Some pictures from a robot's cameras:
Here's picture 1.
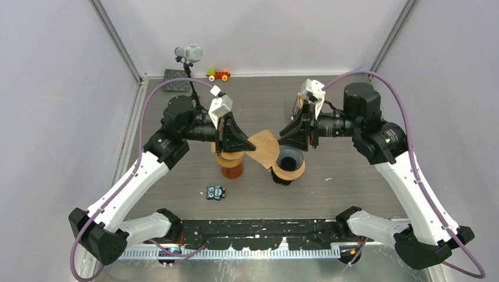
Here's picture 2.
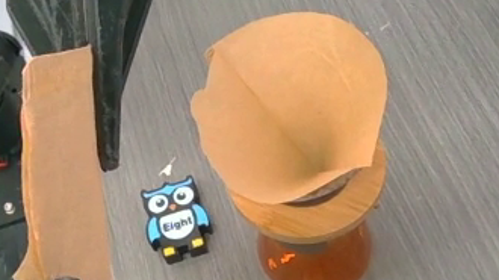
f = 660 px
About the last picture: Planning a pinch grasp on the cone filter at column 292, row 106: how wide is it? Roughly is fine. Approximately 4 inches
